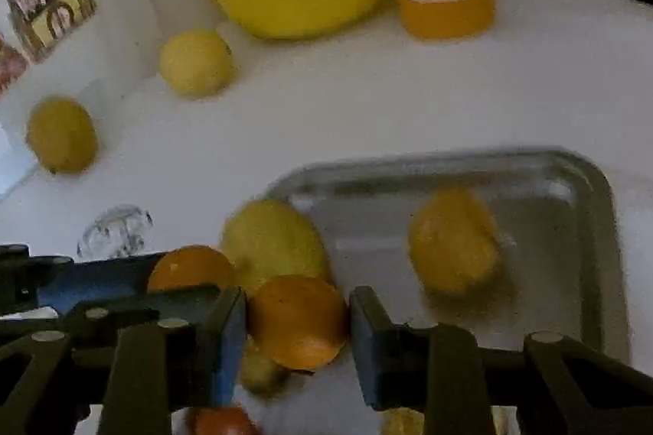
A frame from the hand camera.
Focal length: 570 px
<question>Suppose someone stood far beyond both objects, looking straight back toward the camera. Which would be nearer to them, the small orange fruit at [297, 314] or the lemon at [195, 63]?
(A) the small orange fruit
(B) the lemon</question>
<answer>(B) the lemon</answer>
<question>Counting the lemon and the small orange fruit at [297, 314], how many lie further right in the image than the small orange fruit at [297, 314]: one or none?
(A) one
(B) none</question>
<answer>(B) none</answer>
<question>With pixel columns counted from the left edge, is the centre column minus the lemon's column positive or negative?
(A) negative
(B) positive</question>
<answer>(B) positive</answer>
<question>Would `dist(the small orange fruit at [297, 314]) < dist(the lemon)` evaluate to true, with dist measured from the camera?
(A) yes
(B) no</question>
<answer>(A) yes</answer>
